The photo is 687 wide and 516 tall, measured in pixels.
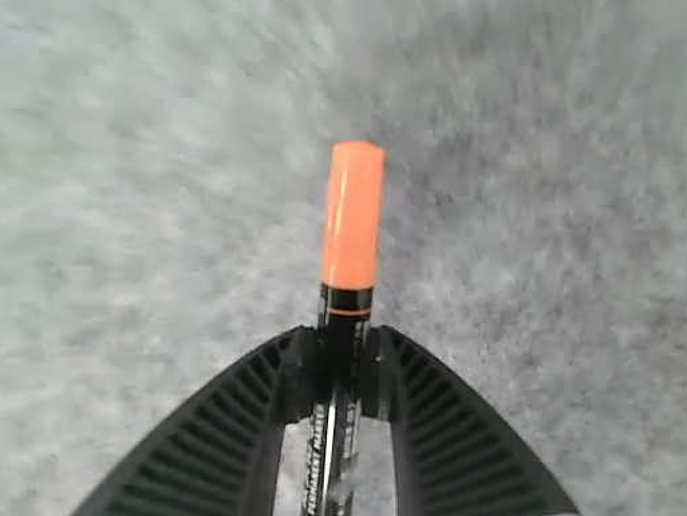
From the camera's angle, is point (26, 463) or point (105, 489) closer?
point (105, 489)

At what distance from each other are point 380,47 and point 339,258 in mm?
57

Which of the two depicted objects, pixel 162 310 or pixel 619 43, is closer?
pixel 619 43

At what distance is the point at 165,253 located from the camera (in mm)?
170

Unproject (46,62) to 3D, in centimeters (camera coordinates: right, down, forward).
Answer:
(-7.8, -5.2, 16.5)

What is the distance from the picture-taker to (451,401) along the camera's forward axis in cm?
10.6

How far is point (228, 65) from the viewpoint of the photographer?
0.156 metres

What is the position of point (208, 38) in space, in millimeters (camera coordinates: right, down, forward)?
(-34, -56, 155)

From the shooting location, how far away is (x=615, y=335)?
15.4cm

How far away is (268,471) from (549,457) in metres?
0.097

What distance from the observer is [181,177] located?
0.541 feet

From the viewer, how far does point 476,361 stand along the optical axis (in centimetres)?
16.1

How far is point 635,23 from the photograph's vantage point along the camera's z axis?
0.450 feet

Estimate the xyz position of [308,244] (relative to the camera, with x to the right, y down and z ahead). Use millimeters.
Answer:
(-9, -4, 163)

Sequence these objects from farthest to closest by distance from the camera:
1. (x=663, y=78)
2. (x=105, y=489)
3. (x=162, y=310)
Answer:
(x=162, y=310) > (x=663, y=78) > (x=105, y=489)

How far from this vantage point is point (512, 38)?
0.143m

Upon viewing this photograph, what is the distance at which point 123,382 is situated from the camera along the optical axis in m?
0.180

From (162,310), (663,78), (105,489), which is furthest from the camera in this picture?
(162,310)

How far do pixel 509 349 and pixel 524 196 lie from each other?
0.041 m

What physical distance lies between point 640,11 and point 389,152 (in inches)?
2.65

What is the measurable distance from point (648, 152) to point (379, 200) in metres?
0.070

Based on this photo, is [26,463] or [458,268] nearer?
[458,268]

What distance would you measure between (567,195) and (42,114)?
0.460ft
